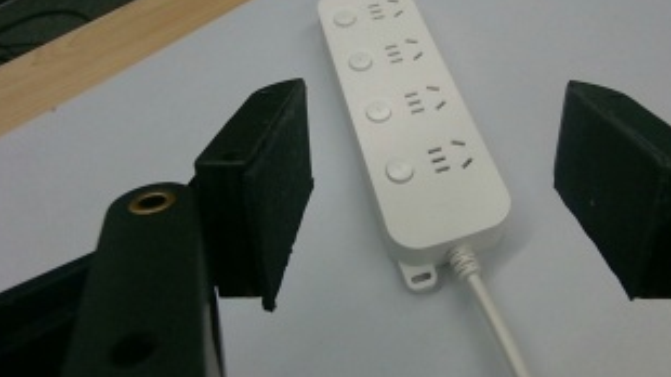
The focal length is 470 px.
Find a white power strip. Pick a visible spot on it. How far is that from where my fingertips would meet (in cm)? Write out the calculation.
Where the fingertips would meet: pixel (443, 163), depth ≈ 11.2 cm
White power strip: pixel (412, 126), depth ≈ 27.4 cm
Ahead = object depth − fingertip depth = 27.4 − 11.2 = 16.2 cm
Right of the fingertips ≈ -0.3 cm
Down from the fingertips ≈ -1.2 cm
Distance = √(ahead² + right² + down²) = √(16.2² + (-0.3)² + (-1.2)²) = 16.2 cm
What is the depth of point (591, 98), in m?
0.099
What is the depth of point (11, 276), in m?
0.266
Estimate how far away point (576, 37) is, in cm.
35.2
